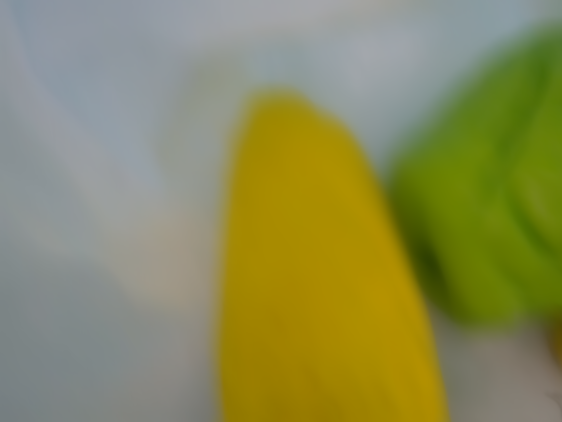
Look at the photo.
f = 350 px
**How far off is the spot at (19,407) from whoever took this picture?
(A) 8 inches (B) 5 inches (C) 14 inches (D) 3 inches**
(B)

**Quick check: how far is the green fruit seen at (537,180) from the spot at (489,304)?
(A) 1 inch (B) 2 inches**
(A)

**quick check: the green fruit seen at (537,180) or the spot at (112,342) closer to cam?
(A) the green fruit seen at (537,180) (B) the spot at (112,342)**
(A)

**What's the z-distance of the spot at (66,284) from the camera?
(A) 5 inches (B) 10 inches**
(A)

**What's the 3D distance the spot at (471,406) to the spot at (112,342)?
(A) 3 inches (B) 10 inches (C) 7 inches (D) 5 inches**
(D)

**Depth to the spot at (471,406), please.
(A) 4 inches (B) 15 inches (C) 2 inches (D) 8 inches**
(A)

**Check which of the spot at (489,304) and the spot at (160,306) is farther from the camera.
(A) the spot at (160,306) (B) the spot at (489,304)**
(A)

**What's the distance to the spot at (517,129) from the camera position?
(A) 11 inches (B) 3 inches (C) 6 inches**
(B)

